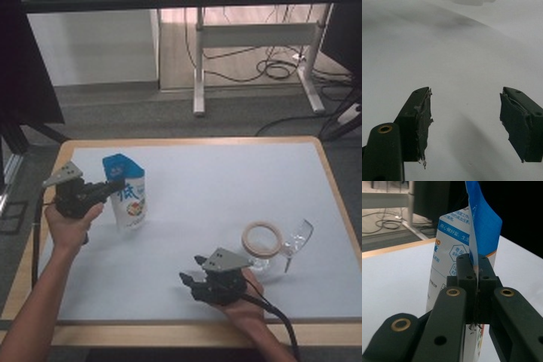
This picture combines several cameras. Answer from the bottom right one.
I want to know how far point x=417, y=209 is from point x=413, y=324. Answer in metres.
About 2.218 metres.
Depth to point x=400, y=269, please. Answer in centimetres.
35.1 centimetres.
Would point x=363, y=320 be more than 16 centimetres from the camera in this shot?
yes
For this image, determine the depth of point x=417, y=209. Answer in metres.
Estimated at 2.082 metres.
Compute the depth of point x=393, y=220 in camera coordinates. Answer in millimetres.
Around 2034 millimetres.
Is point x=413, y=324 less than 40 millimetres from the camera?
no
